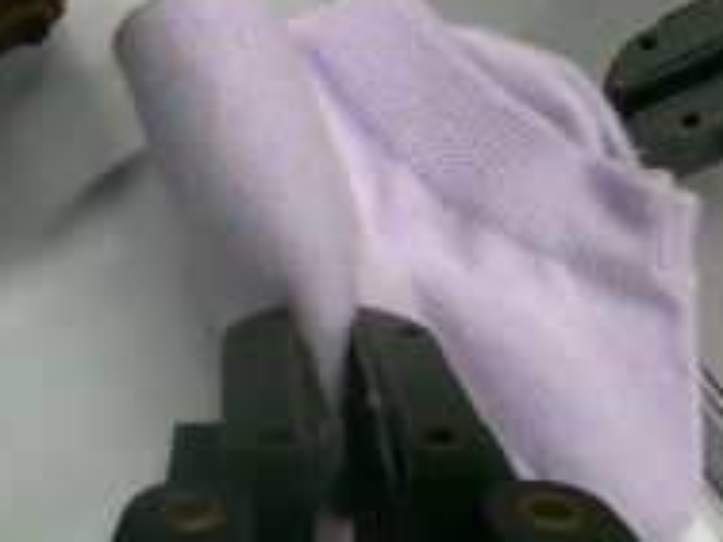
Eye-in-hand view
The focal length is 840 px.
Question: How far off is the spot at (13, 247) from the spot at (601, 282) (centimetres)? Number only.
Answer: 8

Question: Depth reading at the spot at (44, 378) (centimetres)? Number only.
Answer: 12

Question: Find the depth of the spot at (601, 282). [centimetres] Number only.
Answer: 11

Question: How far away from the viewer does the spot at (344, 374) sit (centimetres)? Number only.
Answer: 10

